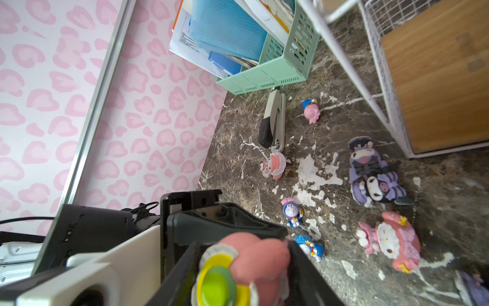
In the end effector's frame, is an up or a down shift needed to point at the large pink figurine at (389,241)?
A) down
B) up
A) down
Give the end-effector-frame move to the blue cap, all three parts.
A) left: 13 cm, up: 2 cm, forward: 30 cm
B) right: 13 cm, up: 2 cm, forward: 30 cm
B) right: 13 cm, up: 2 cm, forward: 30 cm
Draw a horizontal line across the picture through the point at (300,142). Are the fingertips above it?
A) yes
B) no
B) no
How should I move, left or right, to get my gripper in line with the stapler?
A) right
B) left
A) right
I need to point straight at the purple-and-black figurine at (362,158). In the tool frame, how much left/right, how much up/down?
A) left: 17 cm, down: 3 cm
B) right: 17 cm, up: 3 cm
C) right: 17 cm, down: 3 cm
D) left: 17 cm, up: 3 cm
C) right: 17 cm, down: 3 cm
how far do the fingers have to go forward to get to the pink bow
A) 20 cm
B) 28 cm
A) 20 cm
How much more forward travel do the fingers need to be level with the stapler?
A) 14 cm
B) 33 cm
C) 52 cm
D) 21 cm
B) 33 cm
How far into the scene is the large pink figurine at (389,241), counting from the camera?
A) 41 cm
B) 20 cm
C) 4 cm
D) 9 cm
B) 20 cm
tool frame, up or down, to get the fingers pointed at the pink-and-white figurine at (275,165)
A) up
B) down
B) down
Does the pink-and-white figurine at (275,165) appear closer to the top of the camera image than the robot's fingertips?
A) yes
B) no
A) yes
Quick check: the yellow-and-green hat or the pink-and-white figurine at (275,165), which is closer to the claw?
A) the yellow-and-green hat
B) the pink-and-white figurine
A) the yellow-and-green hat
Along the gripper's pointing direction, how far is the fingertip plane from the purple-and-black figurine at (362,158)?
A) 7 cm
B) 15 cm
B) 15 cm
